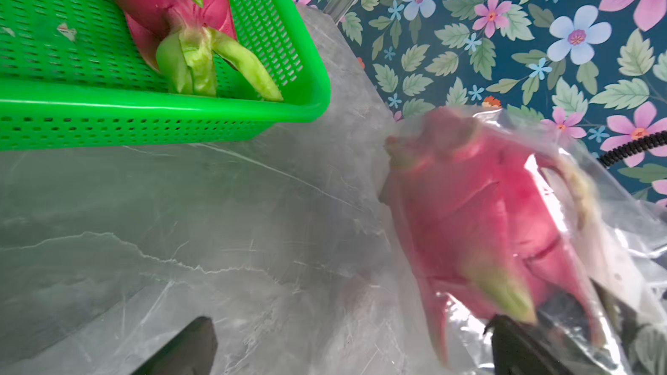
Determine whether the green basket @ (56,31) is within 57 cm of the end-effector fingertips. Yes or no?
Yes.

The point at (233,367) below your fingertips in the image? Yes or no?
Yes.

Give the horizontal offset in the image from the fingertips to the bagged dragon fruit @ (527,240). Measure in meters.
0.084 m to the right.

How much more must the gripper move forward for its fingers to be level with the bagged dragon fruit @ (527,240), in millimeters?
48 mm.

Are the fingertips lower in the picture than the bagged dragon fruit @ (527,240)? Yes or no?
Yes.

